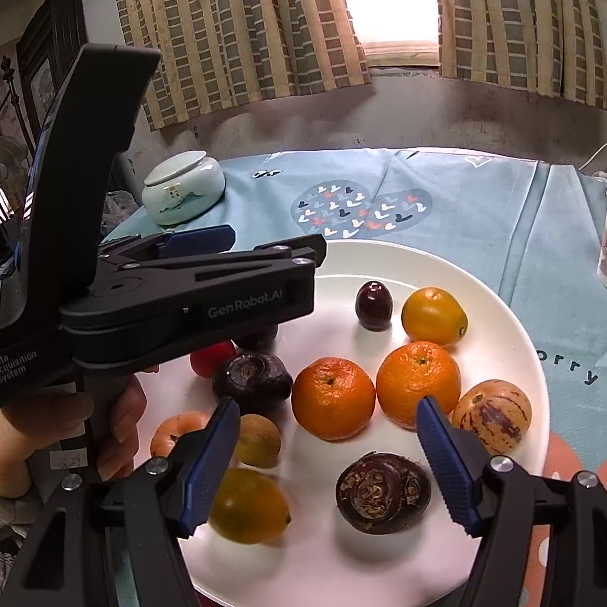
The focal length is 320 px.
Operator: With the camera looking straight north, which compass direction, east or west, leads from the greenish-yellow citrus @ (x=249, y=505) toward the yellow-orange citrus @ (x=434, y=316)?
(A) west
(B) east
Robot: (B)
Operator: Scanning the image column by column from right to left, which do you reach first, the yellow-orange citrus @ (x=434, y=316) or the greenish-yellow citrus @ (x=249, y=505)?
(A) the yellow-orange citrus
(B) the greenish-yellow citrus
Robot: (A)
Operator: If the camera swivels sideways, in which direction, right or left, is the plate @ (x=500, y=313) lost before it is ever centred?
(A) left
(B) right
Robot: (A)
